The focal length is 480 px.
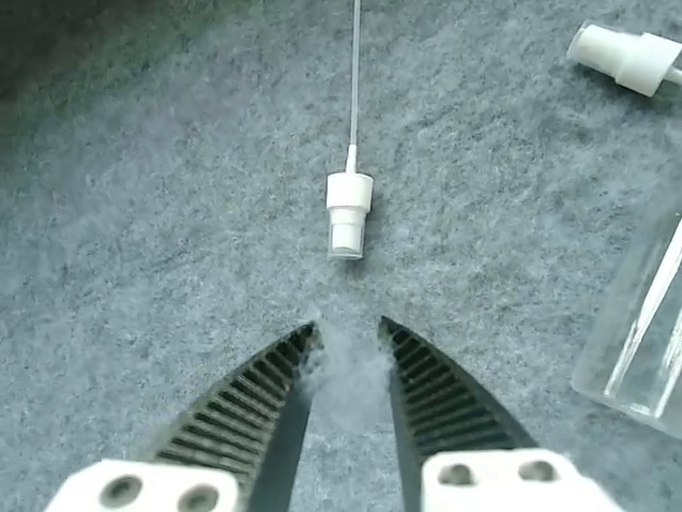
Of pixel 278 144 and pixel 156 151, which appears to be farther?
pixel 156 151

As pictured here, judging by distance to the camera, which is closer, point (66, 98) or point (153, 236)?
point (153, 236)

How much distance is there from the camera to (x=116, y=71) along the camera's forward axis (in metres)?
0.34

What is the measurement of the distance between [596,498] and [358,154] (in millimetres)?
212

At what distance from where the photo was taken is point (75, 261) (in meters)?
0.32

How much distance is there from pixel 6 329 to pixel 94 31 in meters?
0.22

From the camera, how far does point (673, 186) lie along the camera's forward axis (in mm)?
205

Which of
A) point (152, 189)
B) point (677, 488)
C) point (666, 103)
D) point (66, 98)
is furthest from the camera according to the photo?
point (66, 98)

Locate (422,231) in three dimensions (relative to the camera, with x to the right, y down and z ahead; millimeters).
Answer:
(40, -12, 239)

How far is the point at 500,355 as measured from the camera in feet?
0.71

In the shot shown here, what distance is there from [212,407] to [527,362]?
0.16m

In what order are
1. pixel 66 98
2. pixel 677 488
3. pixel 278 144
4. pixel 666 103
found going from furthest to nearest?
pixel 66 98 → pixel 278 144 → pixel 666 103 → pixel 677 488

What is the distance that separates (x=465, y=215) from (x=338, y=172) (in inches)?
2.82

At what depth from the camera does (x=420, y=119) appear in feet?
0.82

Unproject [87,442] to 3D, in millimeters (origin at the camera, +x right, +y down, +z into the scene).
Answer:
(-150, 111, 287)

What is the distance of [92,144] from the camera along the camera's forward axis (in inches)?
13.03

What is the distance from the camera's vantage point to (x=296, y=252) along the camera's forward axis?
10.30 inches

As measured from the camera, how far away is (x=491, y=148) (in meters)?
0.23

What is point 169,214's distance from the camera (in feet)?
0.97

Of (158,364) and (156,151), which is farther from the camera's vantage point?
(156,151)

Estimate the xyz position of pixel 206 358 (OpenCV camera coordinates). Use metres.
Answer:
(-0.075, 0.057, 0.269)

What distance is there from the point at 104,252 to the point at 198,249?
0.07 meters
